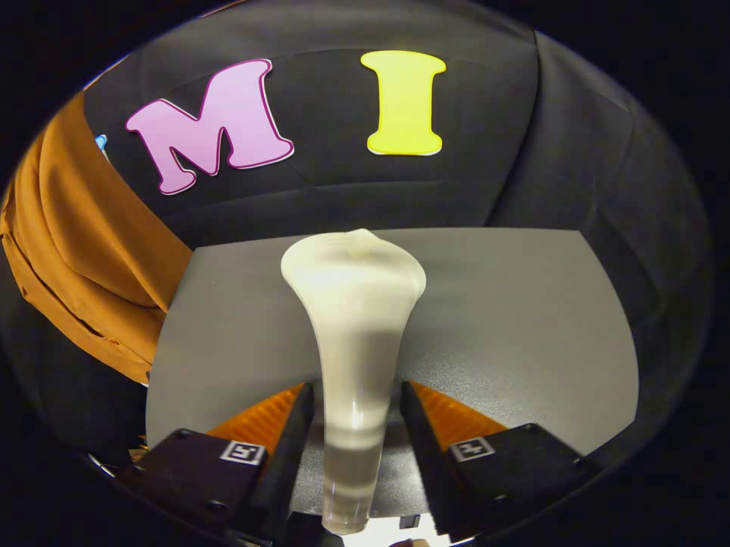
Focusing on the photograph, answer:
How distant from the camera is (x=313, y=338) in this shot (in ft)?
0.602

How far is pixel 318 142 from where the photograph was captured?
0.424 meters

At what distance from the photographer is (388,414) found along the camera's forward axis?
14.5 centimetres

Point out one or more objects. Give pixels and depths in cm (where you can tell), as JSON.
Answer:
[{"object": "orange cloth", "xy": [85, 251]}, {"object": "grey table", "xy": [518, 320], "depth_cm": 18.2}, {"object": "steamer", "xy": [351, 320]}]

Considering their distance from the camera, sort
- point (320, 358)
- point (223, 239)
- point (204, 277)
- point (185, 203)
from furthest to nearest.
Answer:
point (223, 239) → point (185, 203) → point (204, 277) → point (320, 358)

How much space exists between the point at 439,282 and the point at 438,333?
0.052 meters

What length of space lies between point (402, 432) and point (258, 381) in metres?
0.115

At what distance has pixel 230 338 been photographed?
18.3 centimetres

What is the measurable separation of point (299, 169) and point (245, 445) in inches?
21.11

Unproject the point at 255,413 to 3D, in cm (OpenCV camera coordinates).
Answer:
(-5.4, 7.9, 9.6)

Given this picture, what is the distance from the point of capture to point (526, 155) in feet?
1.502

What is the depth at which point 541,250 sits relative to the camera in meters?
0.226

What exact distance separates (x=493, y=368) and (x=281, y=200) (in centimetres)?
56.0

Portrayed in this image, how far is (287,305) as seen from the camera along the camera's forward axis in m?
0.202

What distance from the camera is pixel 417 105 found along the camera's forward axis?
0.370 m

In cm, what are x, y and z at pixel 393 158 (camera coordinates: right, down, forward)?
(6.3, -28.5, 48.1)

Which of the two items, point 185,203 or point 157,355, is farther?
point 185,203

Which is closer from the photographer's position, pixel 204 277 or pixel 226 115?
pixel 204 277
